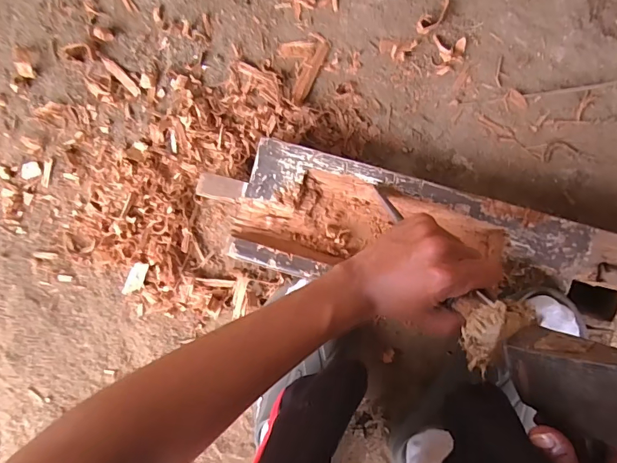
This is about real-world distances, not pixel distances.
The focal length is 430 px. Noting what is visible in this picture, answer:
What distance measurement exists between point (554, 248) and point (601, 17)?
0.27 meters

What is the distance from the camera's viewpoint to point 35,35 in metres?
0.53

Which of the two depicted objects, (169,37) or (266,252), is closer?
(266,252)

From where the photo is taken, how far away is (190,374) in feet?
1.01

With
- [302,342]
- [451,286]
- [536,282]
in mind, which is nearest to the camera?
[451,286]

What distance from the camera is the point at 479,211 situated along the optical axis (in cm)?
43.2

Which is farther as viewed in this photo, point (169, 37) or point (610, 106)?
point (169, 37)

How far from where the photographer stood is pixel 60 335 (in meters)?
0.56

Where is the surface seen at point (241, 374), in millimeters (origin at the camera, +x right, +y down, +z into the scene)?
(-49, 106, 325)

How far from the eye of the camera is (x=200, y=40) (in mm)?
506

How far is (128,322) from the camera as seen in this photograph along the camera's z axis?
55.1cm

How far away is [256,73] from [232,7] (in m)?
0.08

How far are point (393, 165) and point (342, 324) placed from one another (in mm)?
217

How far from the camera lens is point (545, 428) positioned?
0.27 metres

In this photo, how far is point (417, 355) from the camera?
1.682 feet

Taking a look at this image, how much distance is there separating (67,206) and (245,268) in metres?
0.23

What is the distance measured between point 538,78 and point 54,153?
57.1 centimetres

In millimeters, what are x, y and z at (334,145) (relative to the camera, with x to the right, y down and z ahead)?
(31, -101, 504)

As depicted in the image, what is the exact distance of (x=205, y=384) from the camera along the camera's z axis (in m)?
0.31

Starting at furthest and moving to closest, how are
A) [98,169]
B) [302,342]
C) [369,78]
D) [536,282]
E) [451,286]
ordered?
[98,169] → [369,78] → [536,282] → [302,342] → [451,286]

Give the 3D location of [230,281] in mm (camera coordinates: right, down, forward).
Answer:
(-94, 61, 529)

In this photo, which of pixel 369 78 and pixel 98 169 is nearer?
pixel 369 78

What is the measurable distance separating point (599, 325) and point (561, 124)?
219mm
